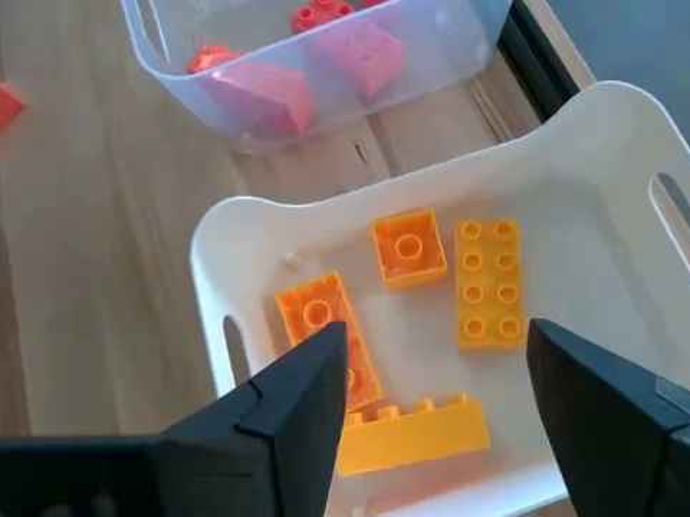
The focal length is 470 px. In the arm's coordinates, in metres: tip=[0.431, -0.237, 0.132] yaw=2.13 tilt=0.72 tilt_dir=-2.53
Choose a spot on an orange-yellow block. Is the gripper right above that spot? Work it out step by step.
Orange-yellow block: pixel (397, 440)
Spot straight below the gripper: (432, 389)
Gap right in the picture ≈ -0.016 m
Gap up in the picture ≈ -0.024 m
Picture right, in the arm's axes = (cos(yaw), sin(yaw)) = (cos(2.13), sin(2.13)) = (-0.531, 0.848)
Picture up, in the arm's axes = (-sin(yaw), cos(yaw)) = (-0.848, -0.531)
Move = gap right × picture right + gap up × picture up = -0.016 × (-0.531, 0.848) + (-0.024) × (-0.848, -0.531) = (0.029, -0.001) m
New position = tip + move = (0.431, -0.237) + (0.029, -0.001) = (0.460, -0.238) m
Length of the move = √(0.029² + (-0.001)²) = 0.029 m
Lined up (within 0.02 m)? 0.029 ≥ 0.02, so no
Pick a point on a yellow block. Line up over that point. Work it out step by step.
Yellow block: pixel (486, 239)
Spot straight below the gripper: (432, 389)
Gap right in the picture ≈ 0.027 m
Gap up in the picture ≈ 0.070 m
Picture right, in the arm's axes = (cos(yaw), sin(yaw)) = (cos(2.13), sin(2.13)) = (-0.531, 0.848)
Picture up, in the arm's axes = (-sin(yaw), cos(yaw)) = (-0.848, -0.531)
Move = gap right × picture right + gap up × picture up = 0.027 × (-0.531, 0.848) + 0.070 × (-0.848, -0.531) = (-0.074, -0.014) m
New position = tip + move = (0.431, -0.237) + (-0.074, -0.014) = (0.357, -0.251) m
Length of the move = √((-0.074)² + (-0.014)²) = 0.075 m
Lined up before moving (within 0.02 m)? 0.075 ≥ 0.02, so no
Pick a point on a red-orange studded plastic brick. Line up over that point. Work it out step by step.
Red-orange studded plastic brick: pixel (407, 236)
Spot straight below the gripper: (432, 389)
Gap right in the picture ≈ -0.012 m
Gap up in the picture ≈ 0.073 m
Picture right, in the arm's axes = (cos(yaw), sin(yaw)) = (cos(2.13), sin(2.13)) = (-0.531, 0.848)
Picture up, in the arm's axes = (-sin(yaw), cos(yaw)) = (-0.848, -0.531)
Move = gap right × picture right + gap up × picture up = -0.012 × (-0.531, 0.848) + 0.073 × (-0.848, -0.531) = (-0.056, -0.049) m
New position = tip + move = (0.431, -0.237) + (-0.056, -0.049) = (0.375, -0.286) m
Length of the move = √((-0.056)² + (-0.049)²) = 0.074 m
Lined up before moving (within 0.02 m)? 0.074 ≥ 0.02, so no
